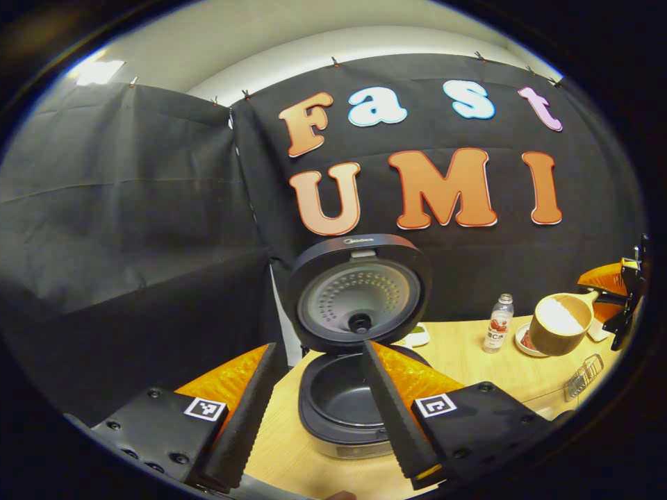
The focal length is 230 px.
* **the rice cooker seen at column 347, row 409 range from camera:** 314 millimetres
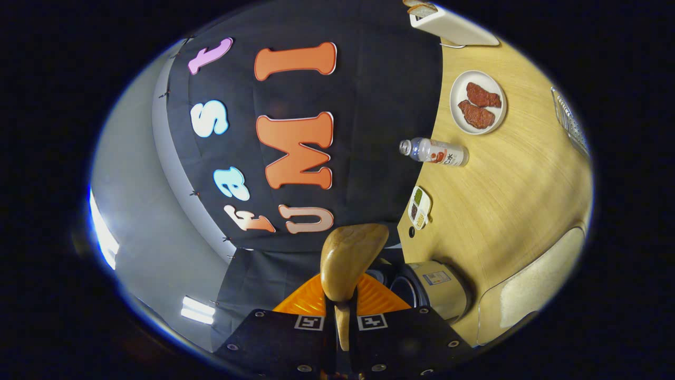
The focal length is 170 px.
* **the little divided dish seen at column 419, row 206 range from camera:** 629 millimetres
